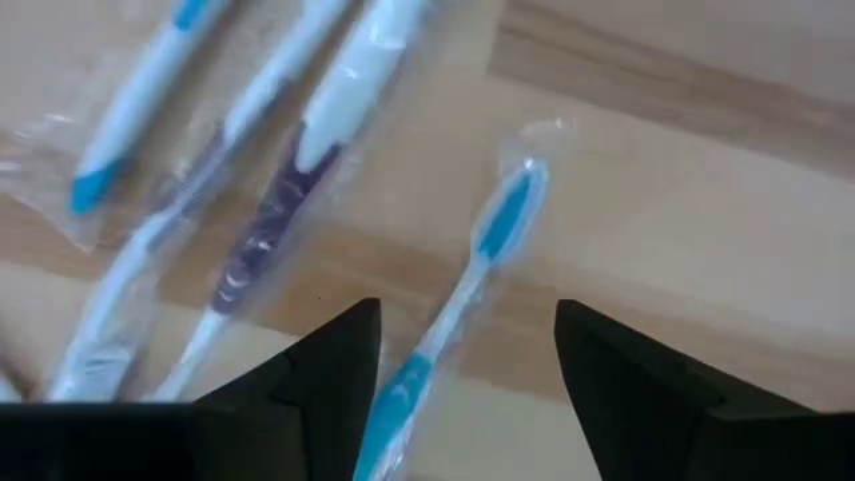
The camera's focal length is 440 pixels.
[request] How far does the hand need to go straight ahead to be even with the blue-and-white toothbrush seen at (x=472, y=282) (cm)?
[reply] roughly 2.1 cm
